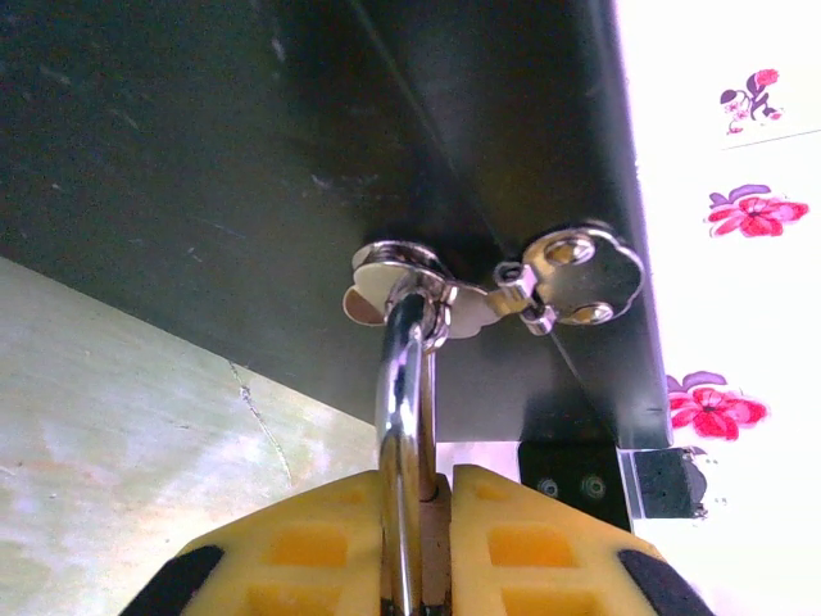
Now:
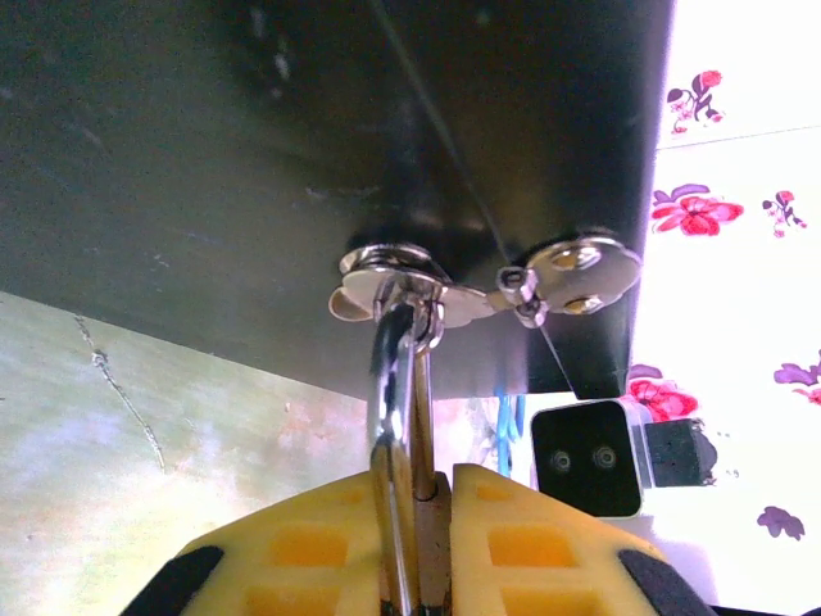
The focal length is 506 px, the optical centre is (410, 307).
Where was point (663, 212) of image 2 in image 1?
[721, 214]
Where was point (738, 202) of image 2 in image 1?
[802, 200]
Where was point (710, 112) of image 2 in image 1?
[767, 110]
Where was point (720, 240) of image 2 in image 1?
[783, 242]
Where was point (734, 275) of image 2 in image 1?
[801, 276]
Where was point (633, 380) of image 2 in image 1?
[695, 387]
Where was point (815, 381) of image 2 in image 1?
out of view
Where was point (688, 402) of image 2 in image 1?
[756, 409]
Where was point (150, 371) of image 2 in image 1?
[278, 400]
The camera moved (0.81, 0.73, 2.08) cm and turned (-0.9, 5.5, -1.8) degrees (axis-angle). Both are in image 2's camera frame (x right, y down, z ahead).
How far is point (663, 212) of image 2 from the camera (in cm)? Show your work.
Same point in image 1: (721, 214)
Lens distortion: small
Without the rotation = (721, 214) rotated by (0.9, -5.5, 1.8) degrees = (661, 219)
Disparity in y = 219 - 212 = 7 px, too small to triangulate
Estimated depth ≈ 71.5 cm
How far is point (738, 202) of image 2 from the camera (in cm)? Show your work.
Same point in image 1: (802, 200)
Lens distortion: small
Without the rotation = (802, 200) rotated by (0.9, -5.5, 1.8) degrees = (733, 210)
Disparity in y = 210 - 202 = 8 px, too small to triangulate
Estimated depth ≈ 68.3 cm
